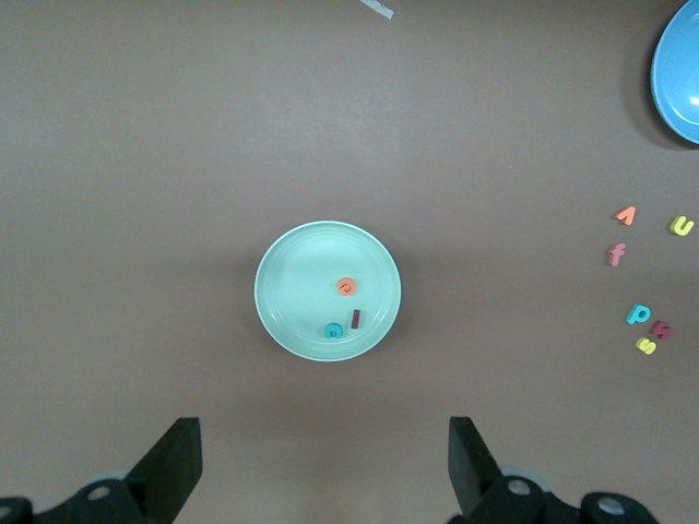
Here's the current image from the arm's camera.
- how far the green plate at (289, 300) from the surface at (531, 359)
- Approximately 0.367 m
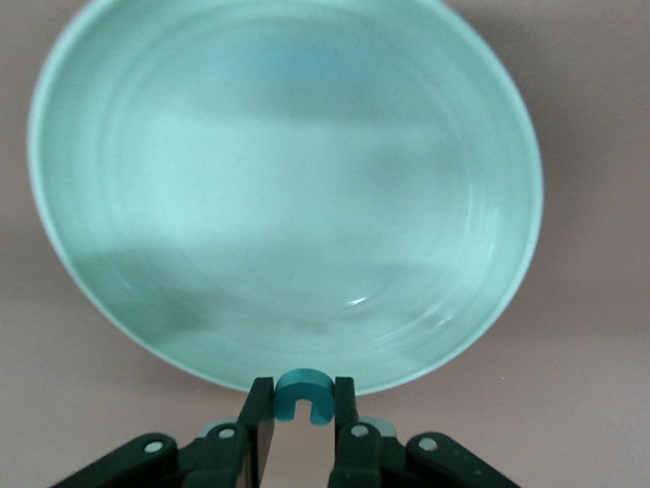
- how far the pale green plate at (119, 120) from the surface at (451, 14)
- Approximately 0.126 m
